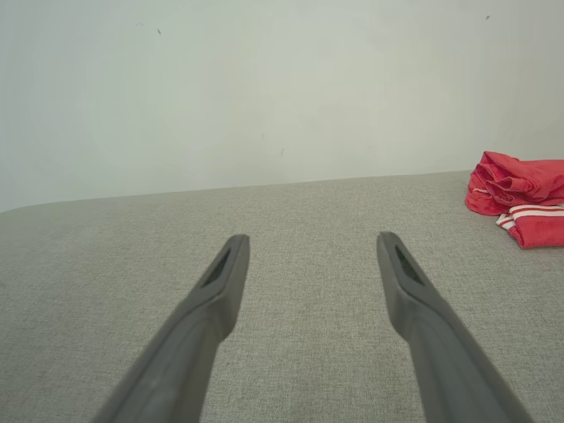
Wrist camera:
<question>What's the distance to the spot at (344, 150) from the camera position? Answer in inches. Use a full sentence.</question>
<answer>The depth of the spot at (344, 150) is 25.3in.</answer>
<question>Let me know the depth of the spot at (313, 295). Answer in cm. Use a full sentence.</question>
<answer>The spot at (313, 295) has a depth from the camera of 25.4cm.</answer>
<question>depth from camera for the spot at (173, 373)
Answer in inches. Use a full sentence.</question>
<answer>From the viewpoint of this photo, the spot at (173, 373) is 2.5in away.</answer>
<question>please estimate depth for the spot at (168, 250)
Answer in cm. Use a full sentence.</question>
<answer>The spot at (168, 250) appears at a camera distance of 35.3cm.</answer>
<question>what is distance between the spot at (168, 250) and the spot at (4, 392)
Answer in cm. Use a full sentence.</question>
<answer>The distance from the spot at (168, 250) to the spot at (4, 392) is 16.6cm.</answer>
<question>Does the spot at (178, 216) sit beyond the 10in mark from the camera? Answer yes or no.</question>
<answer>Yes</answer>
